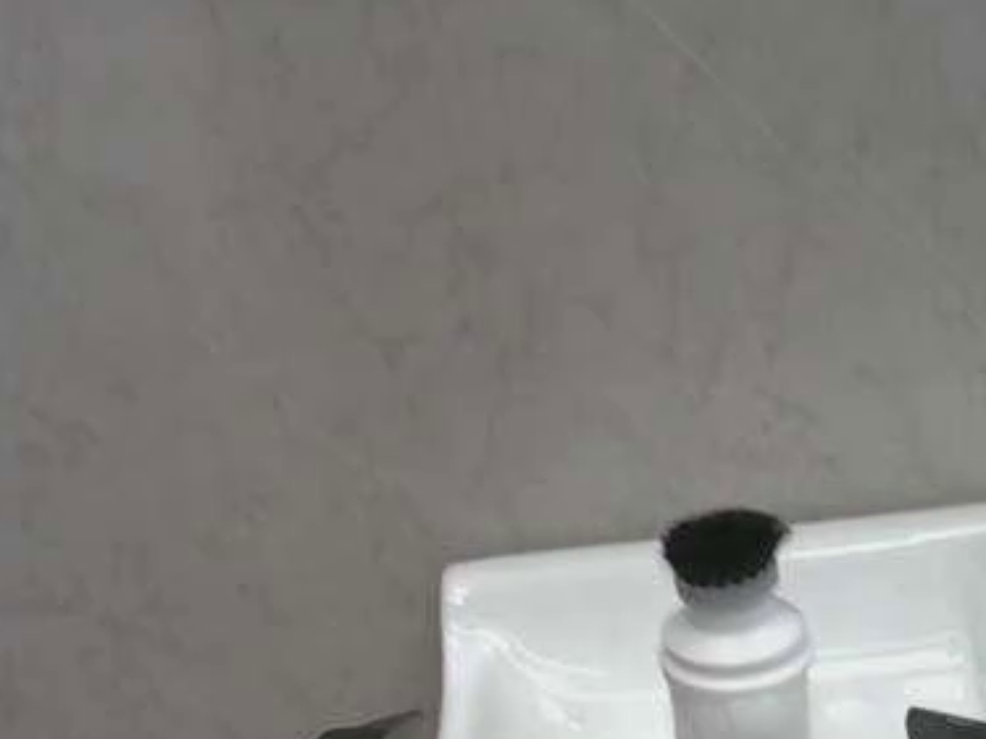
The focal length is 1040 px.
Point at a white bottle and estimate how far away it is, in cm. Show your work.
Pixel: (734, 648)
Edge pixels: (664, 667), (811, 662)
Size in the image = √((811 - 664)² + (667 - 662)²) = 147 px
True size ≈ 3.7 cm
Distance from the camera = focal length · true size / size in the image = 1040 · 3.7 / 147 = 26.2 cm
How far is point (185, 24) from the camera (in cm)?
35.9
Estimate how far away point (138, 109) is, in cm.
36.9
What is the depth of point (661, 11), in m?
0.367
